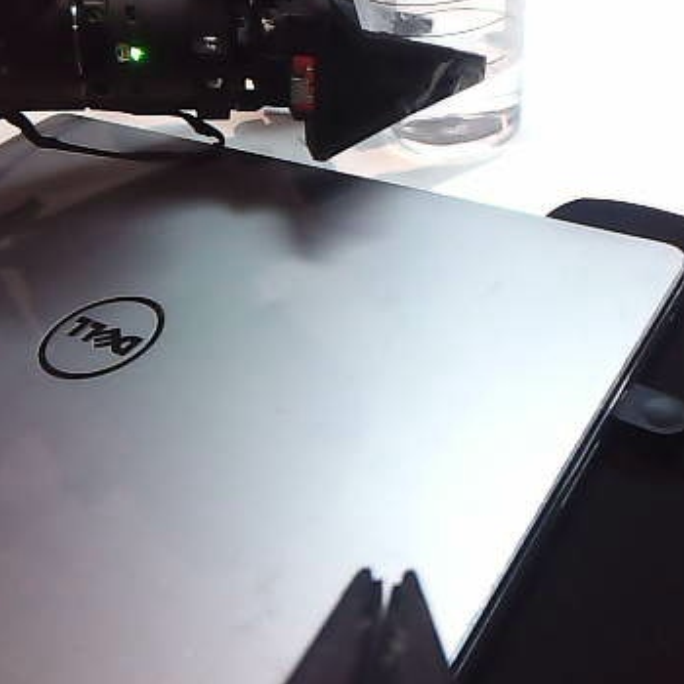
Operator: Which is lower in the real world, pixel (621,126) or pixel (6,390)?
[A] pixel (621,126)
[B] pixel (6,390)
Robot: [A] pixel (621,126)
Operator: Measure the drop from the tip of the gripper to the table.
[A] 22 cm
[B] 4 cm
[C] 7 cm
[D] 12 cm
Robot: [D] 12 cm
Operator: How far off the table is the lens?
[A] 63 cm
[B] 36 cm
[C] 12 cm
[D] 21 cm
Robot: [D] 21 cm
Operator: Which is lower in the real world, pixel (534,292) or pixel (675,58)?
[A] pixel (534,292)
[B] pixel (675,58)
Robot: [B] pixel (675,58)
